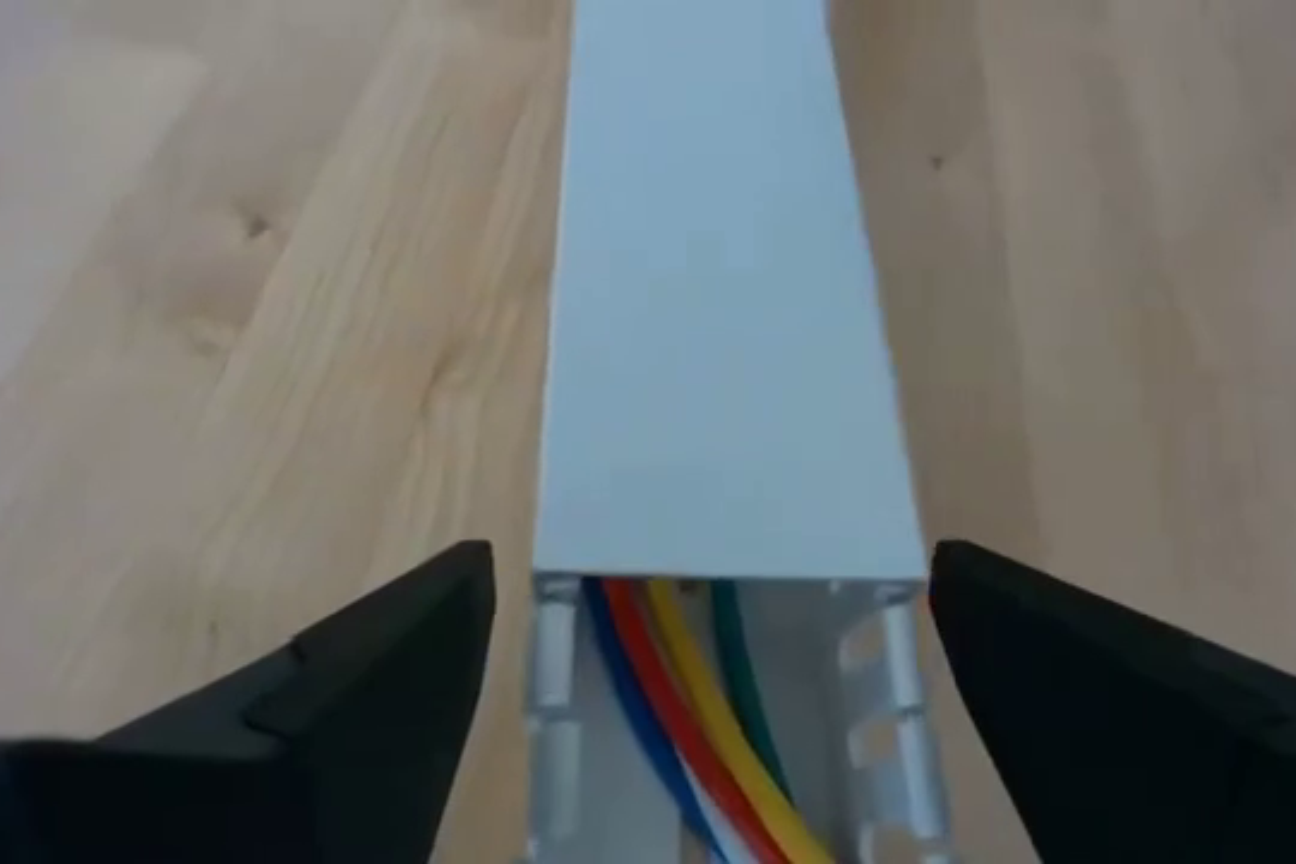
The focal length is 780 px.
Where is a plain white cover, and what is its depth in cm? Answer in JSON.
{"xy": [726, 464], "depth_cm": 10.3}
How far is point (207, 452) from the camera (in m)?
0.152
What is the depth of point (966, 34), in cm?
24.1
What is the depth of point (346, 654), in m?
0.071
